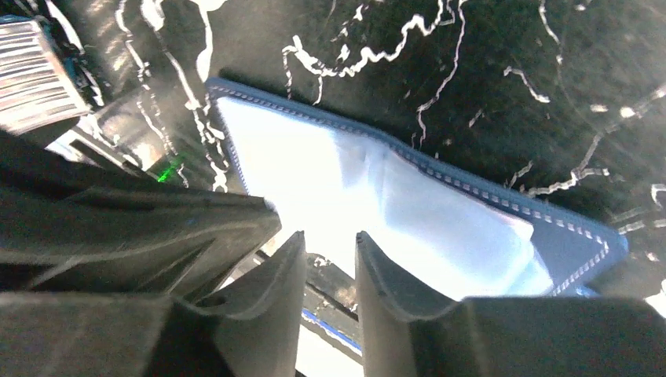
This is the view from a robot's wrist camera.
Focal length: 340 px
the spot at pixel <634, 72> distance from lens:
7.2 cm.
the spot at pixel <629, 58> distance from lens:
7.1 cm.
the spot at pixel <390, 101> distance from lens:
11.0 cm.
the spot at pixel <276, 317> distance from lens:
7.4 cm.
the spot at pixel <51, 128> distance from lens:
24.7 cm.
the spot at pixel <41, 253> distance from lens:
7.4 cm.
